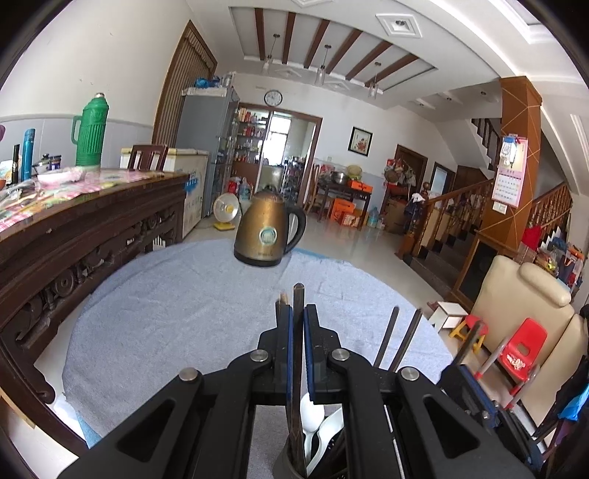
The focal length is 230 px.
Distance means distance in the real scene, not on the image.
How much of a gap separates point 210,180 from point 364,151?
338.0 cm

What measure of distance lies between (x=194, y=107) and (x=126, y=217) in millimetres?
2678

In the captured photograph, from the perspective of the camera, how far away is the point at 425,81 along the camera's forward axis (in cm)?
214.4

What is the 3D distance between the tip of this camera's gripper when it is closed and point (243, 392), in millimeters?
73

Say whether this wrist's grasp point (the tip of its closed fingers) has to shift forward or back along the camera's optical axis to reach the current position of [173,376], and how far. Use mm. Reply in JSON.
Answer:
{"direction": "forward", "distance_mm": 137}

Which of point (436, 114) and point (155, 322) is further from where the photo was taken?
point (436, 114)

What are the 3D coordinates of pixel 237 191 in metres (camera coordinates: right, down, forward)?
(-1.073, -1.180, 4.130)

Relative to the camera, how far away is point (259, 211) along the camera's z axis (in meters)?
0.623

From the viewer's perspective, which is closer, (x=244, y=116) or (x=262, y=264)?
(x=262, y=264)

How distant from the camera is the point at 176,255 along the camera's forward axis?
0.599m

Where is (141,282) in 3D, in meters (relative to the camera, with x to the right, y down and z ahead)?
(-0.361, 0.068, 0.443)

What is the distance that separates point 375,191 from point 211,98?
12.611ft

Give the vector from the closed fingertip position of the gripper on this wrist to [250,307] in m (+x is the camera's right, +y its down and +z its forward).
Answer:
(-0.095, 0.083, 0.345)

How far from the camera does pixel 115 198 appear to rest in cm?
40.1

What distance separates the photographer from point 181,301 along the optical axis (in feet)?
1.419

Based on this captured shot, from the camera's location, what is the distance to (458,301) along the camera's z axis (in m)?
1.807

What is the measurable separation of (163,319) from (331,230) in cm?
342.9

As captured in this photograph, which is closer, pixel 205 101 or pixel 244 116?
pixel 205 101

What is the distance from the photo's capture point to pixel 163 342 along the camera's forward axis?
0.320m

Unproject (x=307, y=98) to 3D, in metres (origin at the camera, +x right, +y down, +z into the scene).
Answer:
(0.278, -3.184, 3.860)

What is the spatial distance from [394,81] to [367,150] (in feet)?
6.010

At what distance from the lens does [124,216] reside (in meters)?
0.465

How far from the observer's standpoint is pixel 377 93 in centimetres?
332.5

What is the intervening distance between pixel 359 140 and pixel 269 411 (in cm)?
503.5

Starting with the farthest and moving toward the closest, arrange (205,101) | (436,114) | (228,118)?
(436,114), (228,118), (205,101)

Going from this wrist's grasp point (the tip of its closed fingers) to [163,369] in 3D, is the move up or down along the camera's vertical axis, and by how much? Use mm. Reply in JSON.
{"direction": "down", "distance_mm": 144}

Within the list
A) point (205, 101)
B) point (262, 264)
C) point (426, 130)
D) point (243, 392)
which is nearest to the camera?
point (243, 392)
